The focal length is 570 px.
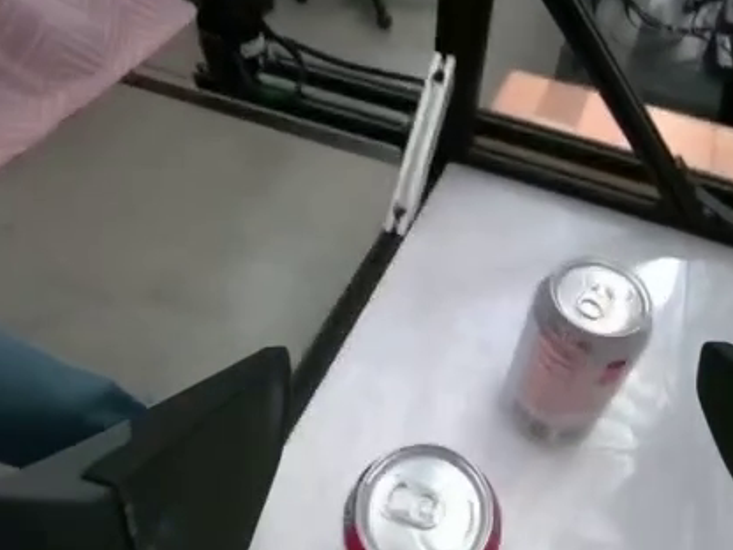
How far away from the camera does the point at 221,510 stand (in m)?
0.087

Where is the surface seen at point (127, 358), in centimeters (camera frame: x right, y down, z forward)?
(-52.1, 18.5, 133.7)

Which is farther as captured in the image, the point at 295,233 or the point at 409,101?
the point at 295,233

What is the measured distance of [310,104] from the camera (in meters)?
0.574

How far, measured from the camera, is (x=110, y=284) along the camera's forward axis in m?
1.479

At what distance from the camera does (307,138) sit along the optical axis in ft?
6.017

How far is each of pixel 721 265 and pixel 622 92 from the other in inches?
7.03

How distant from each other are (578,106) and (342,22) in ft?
5.898

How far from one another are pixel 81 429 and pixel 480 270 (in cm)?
63.0

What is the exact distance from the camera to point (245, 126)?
1875 millimetres

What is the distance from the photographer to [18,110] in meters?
1.778

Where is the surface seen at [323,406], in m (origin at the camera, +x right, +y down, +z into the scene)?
(-0.028, 0.088, 0.391)

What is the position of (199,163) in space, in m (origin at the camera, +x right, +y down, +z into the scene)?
(-0.483, -0.331, 1.766)

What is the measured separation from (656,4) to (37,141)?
2192 mm

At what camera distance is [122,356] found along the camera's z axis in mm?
1341

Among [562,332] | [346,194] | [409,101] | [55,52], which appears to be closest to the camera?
[562,332]

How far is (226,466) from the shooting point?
88 millimetres

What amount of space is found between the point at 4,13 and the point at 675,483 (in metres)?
1.946

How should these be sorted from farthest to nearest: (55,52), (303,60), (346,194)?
1. (55,52)
2. (346,194)
3. (303,60)

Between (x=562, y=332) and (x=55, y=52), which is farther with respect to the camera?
(x=55, y=52)

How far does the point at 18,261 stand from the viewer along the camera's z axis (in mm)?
1538

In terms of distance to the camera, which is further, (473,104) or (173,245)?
(173,245)

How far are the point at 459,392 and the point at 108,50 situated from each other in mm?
1984
